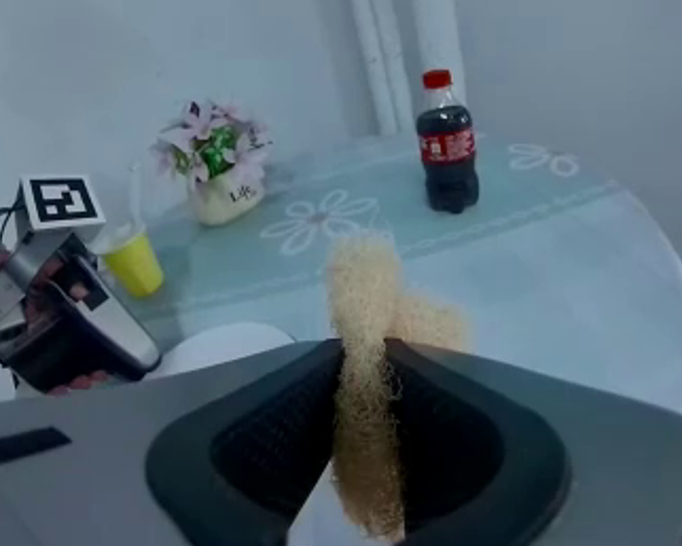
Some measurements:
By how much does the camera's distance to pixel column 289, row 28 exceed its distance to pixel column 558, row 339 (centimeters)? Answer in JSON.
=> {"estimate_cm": 55.8}
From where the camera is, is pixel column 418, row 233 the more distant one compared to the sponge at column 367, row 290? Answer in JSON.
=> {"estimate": true}
